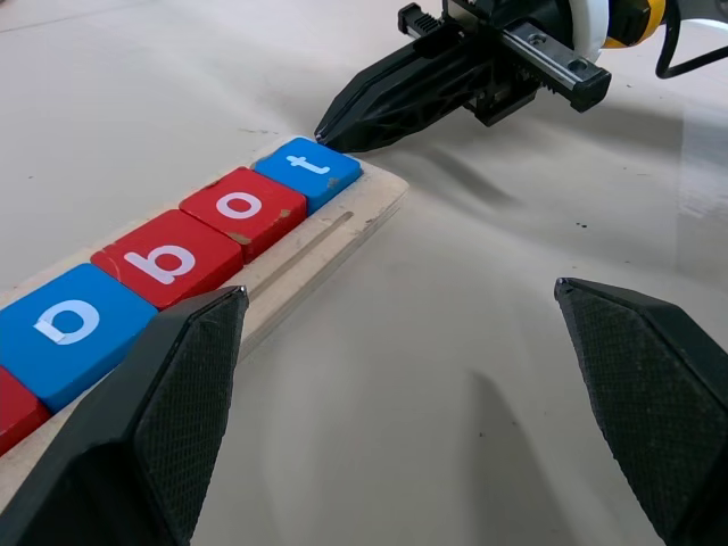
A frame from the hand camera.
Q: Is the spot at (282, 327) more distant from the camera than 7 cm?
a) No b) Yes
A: b) Yes
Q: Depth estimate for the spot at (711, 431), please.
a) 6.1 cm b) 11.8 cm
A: a) 6.1 cm
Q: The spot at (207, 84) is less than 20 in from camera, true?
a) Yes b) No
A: a) Yes
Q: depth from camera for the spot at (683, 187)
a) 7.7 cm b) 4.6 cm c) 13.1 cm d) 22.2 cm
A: d) 22.2 cm
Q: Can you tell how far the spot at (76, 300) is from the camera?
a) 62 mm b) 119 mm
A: b) 119 mm
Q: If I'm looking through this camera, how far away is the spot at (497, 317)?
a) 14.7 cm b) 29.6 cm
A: a) 14.7 cm
